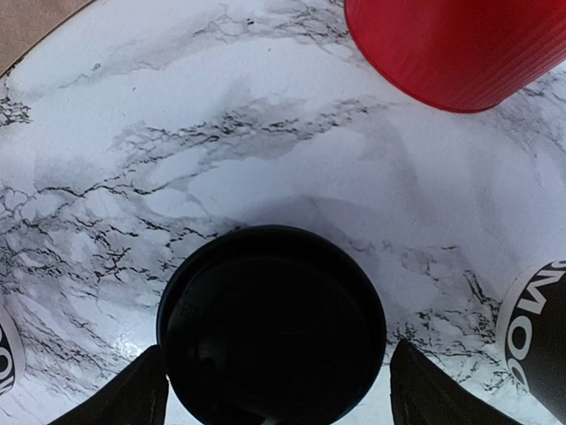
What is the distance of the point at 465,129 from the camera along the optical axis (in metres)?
0.125

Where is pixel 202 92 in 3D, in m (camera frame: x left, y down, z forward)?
(0.034, -0.055, 0.133)

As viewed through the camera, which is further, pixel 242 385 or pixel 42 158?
pixel 42 158

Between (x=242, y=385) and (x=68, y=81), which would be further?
(x=68, y=81)

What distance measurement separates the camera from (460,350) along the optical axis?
12.1 centimetres

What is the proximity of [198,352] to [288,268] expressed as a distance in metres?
0.042

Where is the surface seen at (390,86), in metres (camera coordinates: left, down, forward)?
(-0.054, -0.058, 0.128)

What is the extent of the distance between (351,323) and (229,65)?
12.2 centimetres

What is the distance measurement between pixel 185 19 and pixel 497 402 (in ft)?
0.895

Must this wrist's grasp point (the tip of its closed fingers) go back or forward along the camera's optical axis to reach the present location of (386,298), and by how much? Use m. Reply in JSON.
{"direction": "forward", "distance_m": 0.031}

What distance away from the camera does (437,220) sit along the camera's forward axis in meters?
0.125

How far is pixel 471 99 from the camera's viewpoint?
110 mm

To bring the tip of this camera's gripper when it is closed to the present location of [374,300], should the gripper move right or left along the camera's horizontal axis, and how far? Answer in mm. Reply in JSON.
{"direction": "right", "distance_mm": 34}

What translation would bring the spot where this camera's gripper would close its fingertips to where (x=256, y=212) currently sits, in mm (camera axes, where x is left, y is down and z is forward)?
(9, -51, 36)

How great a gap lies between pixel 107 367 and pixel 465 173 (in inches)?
8.08

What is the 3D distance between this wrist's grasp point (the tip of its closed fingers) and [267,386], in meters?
0.009

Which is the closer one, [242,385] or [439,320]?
[242,385]

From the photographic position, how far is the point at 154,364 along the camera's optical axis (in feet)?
0.273

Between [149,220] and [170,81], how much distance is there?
6.8 cm

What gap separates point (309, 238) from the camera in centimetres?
10.5

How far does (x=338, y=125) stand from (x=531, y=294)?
118 millimetres

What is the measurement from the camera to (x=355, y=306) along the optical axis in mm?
93

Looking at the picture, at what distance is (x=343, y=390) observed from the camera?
0.090 m

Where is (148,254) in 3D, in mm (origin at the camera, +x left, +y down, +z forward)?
(58, 20, 131)

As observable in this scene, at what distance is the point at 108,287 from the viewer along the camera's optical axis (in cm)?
13.2
